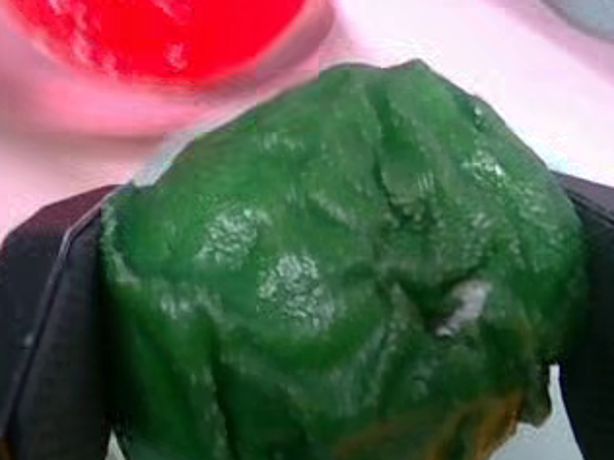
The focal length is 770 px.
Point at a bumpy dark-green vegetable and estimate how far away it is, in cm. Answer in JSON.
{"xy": [344, 288], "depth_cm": 7.0}
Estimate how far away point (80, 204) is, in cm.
8.7
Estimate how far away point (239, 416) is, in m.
0.071
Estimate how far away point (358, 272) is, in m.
0.071
